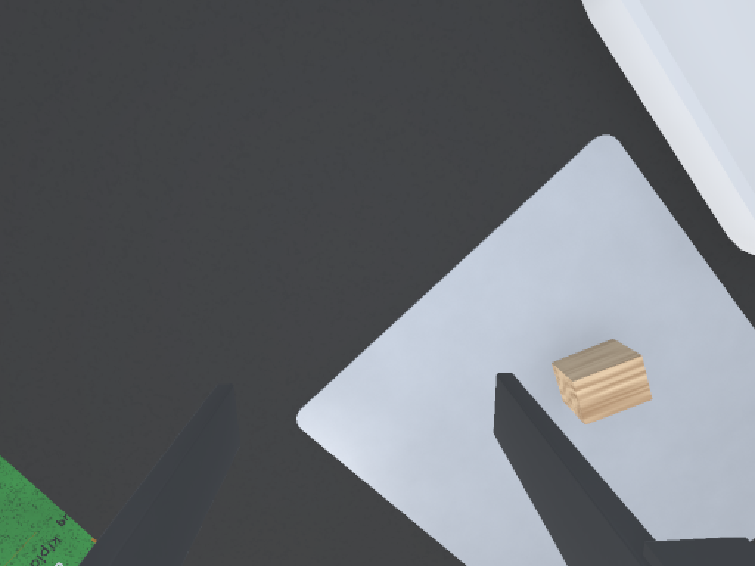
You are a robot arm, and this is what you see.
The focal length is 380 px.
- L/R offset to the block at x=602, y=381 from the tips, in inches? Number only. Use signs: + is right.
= +5.6
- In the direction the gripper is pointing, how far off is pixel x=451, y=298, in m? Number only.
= 0.124
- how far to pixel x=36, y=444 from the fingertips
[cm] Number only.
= 26.5
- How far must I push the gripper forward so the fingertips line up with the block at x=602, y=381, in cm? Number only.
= 10.0
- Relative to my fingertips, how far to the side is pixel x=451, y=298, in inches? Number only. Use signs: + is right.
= +2.2
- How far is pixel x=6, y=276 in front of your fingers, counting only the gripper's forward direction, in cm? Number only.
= 12.1
